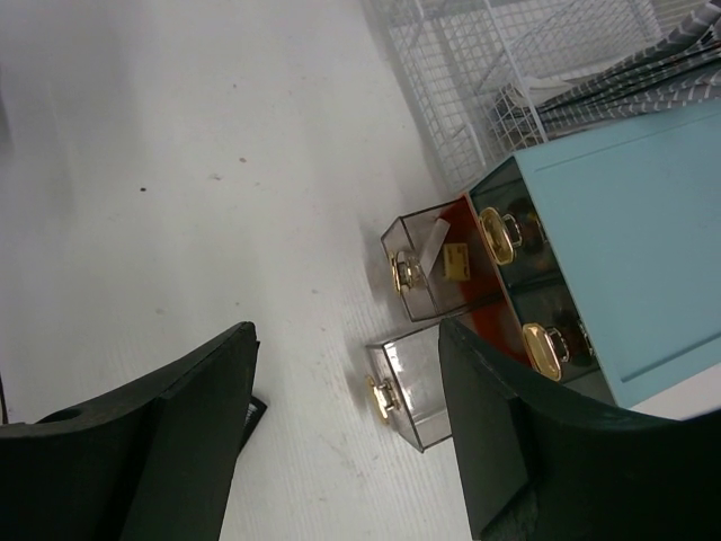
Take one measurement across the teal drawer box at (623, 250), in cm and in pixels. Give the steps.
Physical span ≈ 16.2 cm
Opposite edges: (589, 130), (664, 389)
Span in the image = √((664 − 589)² + (389 − 130)²) = 270 px
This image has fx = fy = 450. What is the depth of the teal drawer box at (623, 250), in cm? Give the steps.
Depth = focal length × physical span ÷ span in the image = 450 × 16.2 ÷ 270 = 27.0 cm
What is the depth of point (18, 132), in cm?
35.3
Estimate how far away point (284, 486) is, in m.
0.346
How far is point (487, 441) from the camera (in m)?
0.094
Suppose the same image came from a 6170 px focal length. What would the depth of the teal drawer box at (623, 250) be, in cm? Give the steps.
Depth = focal length × physical span ÷ span in the image = 6170 × 16.2 ÷ 270 = 370.2 cm
